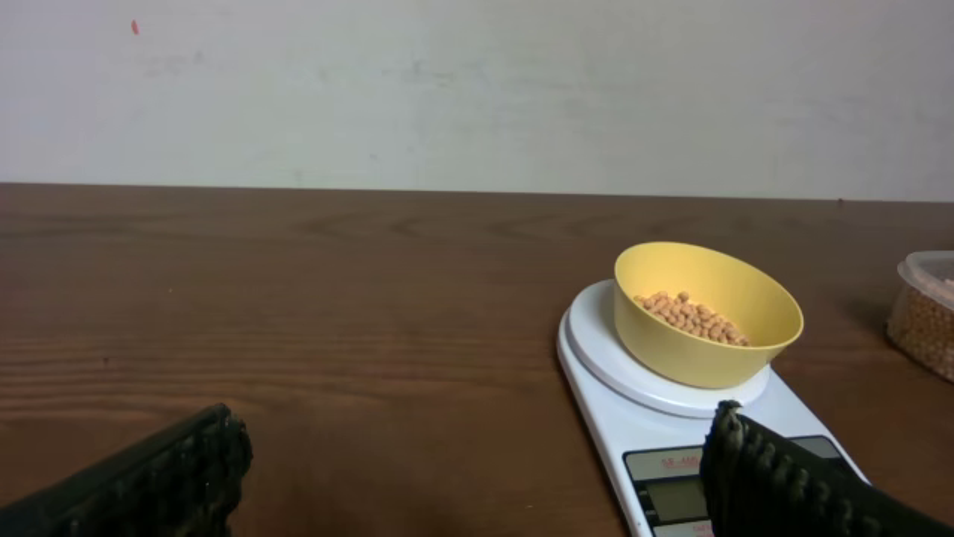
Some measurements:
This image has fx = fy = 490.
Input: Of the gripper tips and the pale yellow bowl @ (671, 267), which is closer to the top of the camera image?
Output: the pale yellow bowl @ (671, 267)
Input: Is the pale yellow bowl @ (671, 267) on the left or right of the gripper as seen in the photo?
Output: right
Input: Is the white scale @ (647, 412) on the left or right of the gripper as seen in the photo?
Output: right
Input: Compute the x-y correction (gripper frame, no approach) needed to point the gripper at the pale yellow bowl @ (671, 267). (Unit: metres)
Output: right: 0.143, down: 0.087
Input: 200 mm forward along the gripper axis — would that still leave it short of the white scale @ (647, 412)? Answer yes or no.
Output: no
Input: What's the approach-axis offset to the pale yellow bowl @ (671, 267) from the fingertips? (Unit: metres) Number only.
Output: 0.256
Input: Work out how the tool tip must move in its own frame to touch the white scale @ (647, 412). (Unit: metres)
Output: right: 0.101, down: 0.135, forward: 0.155
